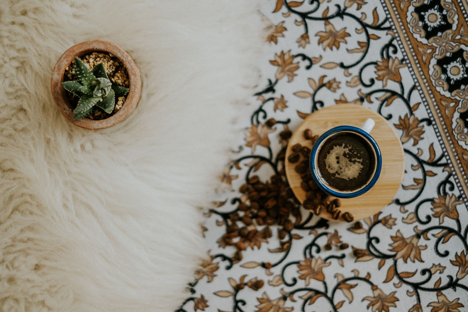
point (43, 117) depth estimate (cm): 37.5
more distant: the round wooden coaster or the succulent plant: round wooden coaster
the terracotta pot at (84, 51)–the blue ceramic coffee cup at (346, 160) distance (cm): 26.8
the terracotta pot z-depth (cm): 33.8
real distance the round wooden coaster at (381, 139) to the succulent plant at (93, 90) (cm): 28.2
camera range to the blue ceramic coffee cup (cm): 35.7
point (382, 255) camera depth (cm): 41.2
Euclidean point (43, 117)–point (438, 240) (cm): 44.8
